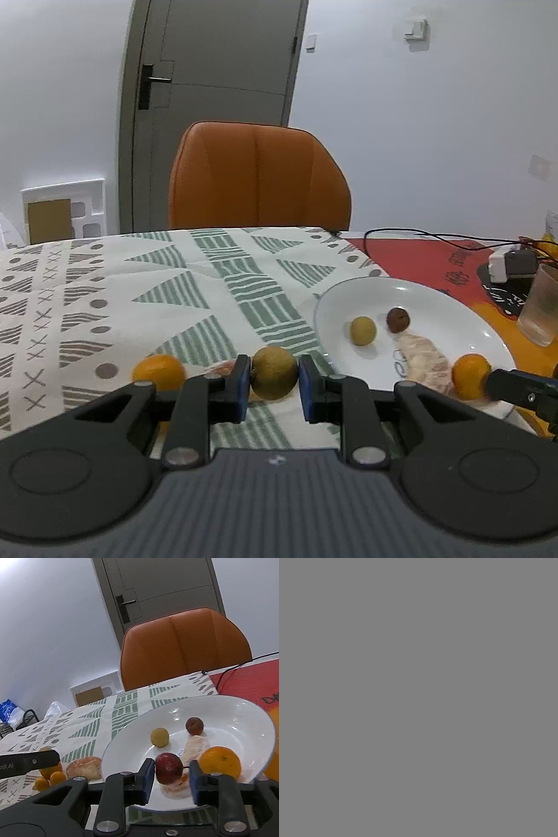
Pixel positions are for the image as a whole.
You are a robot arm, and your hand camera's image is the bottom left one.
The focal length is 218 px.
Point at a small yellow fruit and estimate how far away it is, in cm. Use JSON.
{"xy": [159, 737], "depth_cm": 29.1}
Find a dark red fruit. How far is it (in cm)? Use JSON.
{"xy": [168, 766], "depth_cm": 12.6}
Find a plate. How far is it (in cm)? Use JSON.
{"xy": [250, 708], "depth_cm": 26.5}
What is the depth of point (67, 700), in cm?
176.3
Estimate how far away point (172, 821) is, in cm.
19.2
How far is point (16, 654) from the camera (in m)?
1.531
